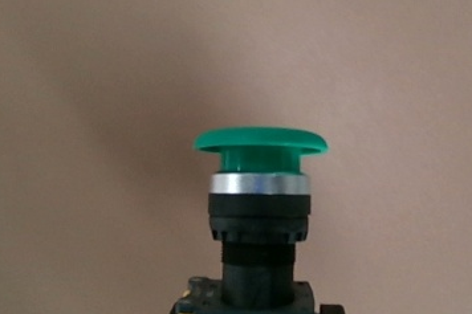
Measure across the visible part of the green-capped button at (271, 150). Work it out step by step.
Physical size ≈ 3.5 cm
Edges: (200, 150), (326, 150)
Size in the image = 326 - 200 = 126 px
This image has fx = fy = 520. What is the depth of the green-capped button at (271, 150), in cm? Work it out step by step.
Depth = focal length * physical size / size in the image = 520 * 3.5 / 126 = 14.4 cm
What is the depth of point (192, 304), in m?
0.137
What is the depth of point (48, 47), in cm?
33.9
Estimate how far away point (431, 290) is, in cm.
38.2
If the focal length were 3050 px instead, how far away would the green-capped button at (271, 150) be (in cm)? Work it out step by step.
Depth = focal length * physical size / size in the image = 3050 * 3.5 / 126 = 84.7 cm
